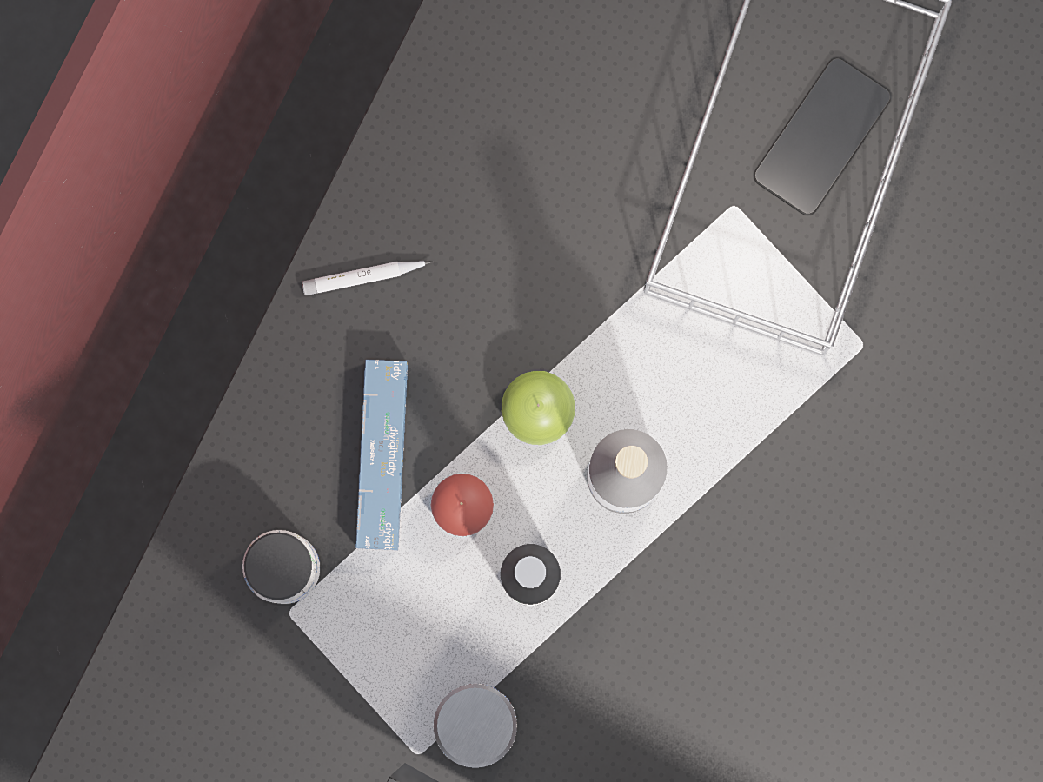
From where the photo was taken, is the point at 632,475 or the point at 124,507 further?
the point at 124,507

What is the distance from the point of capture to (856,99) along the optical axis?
11.971ft

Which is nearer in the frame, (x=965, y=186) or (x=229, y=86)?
(x=965, y=186)

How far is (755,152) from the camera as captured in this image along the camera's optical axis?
11.988 ft

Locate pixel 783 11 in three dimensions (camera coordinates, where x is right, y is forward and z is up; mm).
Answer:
(273, 3664, 395)

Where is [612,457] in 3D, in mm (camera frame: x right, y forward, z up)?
(88, 3400, -64)

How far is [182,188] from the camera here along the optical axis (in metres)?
3.94

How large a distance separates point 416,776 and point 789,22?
891 mm

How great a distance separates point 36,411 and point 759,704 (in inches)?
32.30

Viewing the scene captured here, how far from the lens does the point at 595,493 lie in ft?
11.50

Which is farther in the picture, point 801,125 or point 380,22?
point 380,22

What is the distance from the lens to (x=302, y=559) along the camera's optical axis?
3.52 metres

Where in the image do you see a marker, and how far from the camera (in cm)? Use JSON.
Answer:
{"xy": [360, 276], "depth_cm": 363.1}

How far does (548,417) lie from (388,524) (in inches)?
7.80

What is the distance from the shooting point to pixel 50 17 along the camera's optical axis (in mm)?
4378

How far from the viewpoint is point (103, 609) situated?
4325 millimetres

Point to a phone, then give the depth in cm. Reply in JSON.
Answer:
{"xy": [822, 136], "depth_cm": 364.6}

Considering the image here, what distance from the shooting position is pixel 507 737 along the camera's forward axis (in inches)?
140.78

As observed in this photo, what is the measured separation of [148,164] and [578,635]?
661 mm
